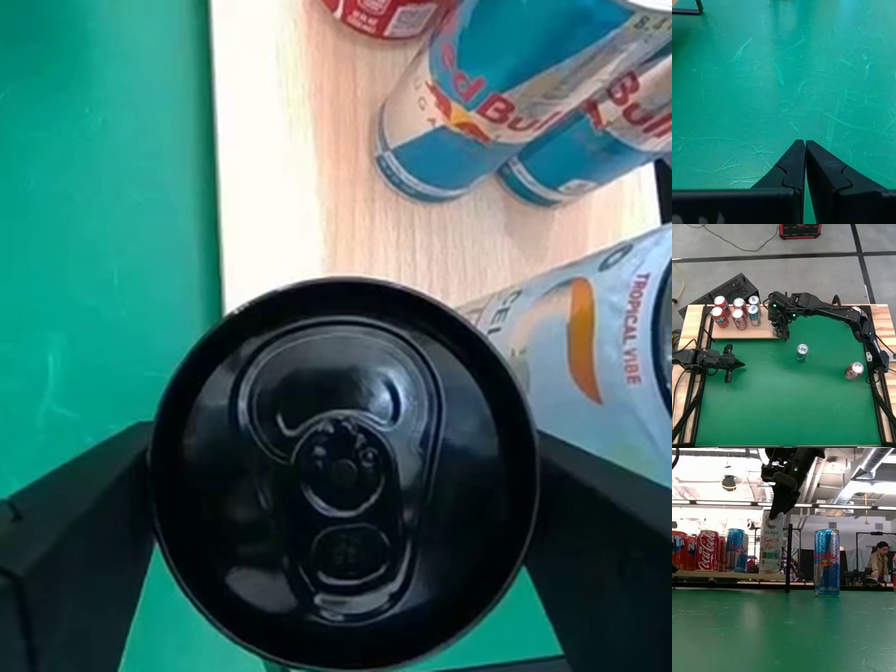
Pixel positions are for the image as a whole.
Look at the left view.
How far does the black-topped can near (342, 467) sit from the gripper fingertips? 0.018 meters
